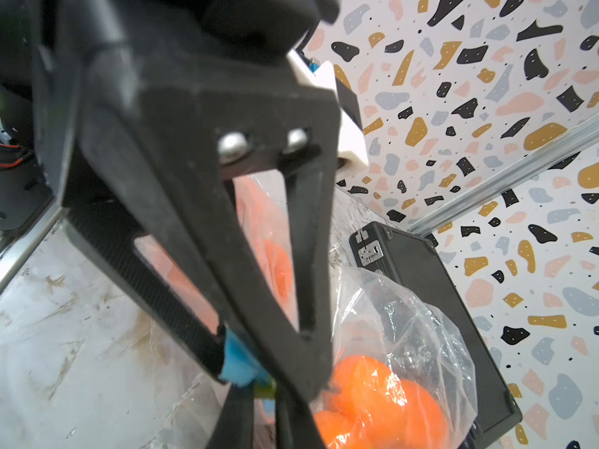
Query: Does the black case at [401, 255] appear on the left or right relative to the tool tip?
Result: My answer: right.
Query: As seen by the hand camera, should the hand move up or down to line up on the orange at [365, 397]?
Result: Down, as the camera sees it.
Query: Which way is the orange at [365, 397] from the gripper, left or right?
Result: Easy: right.
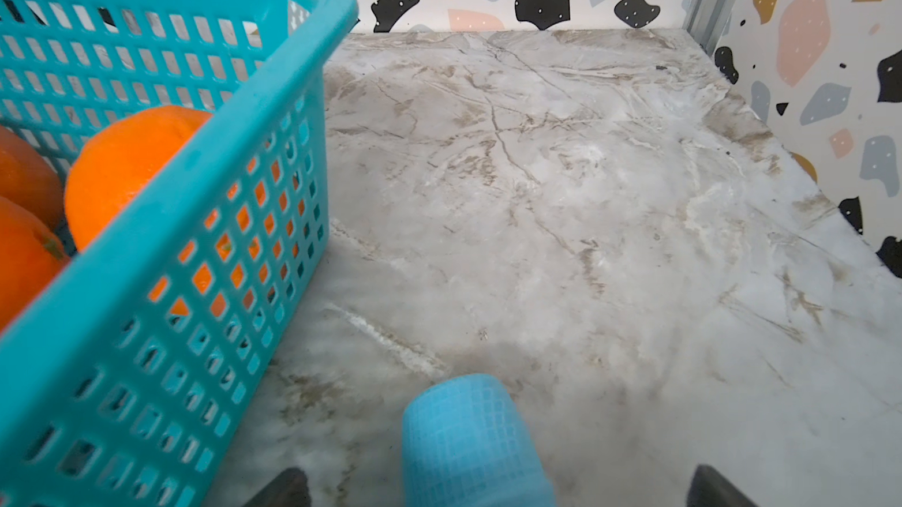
Query: Does the basket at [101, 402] appear on the left or right relative to the tool tip?
Result: My answer: left.
Query: As seen by the hand camera, should the hand move up or down to line up on the basket?
Result: Up, as the camera sees it.
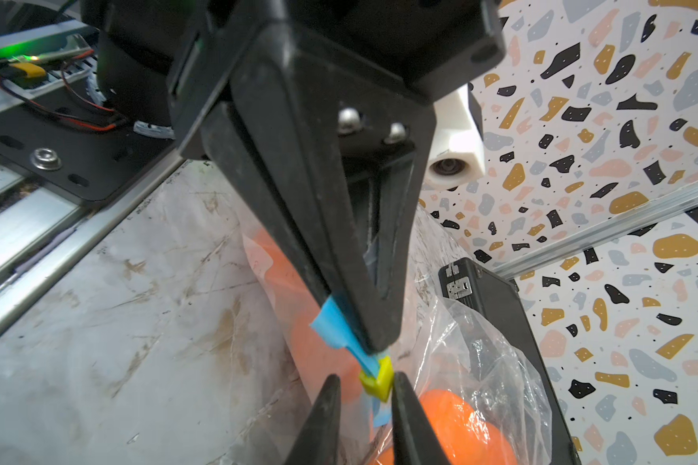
Query: Does the black case at [471, 285] appear on the left or right relative to the tool tip?
Result: My answer: right.
